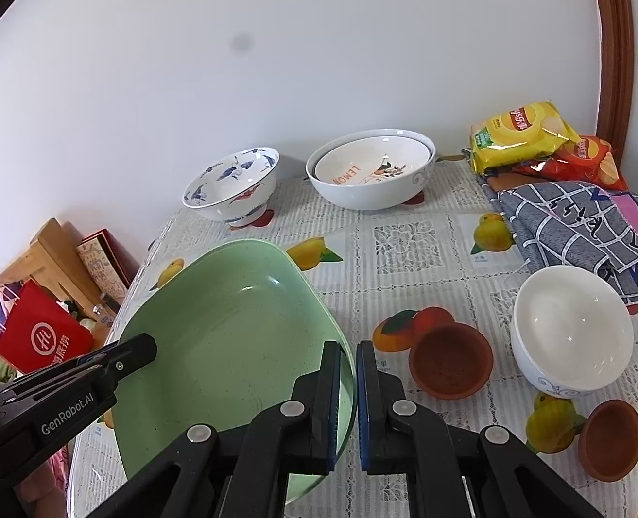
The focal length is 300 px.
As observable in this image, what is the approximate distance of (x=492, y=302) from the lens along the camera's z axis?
0.898 ft

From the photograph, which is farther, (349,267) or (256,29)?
(256,29)

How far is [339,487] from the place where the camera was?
194mm

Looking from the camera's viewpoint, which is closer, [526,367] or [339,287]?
[526,367]

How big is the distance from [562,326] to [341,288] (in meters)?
0.249

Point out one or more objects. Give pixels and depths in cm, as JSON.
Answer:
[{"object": "white bowl", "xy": [573, 326], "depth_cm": 20.8}, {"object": "tablecloth", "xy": [419, 244], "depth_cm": 36.0}]

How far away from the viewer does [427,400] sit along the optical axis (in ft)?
0.745

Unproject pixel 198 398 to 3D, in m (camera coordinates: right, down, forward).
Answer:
(-0.072, 0.080, 0.152)

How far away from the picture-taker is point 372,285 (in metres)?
0.337

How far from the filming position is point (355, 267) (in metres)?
0.363

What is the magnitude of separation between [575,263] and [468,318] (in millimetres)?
126

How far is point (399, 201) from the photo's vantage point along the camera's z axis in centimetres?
39.7

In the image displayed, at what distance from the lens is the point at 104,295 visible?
64.8cm

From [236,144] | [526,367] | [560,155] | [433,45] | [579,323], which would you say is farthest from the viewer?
[236,144]

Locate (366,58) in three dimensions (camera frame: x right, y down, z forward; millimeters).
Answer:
(70, -340, 420)

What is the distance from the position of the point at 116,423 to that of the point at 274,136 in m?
0.523

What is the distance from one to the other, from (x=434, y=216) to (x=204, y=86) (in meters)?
0.467

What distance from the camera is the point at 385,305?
1.025 feet
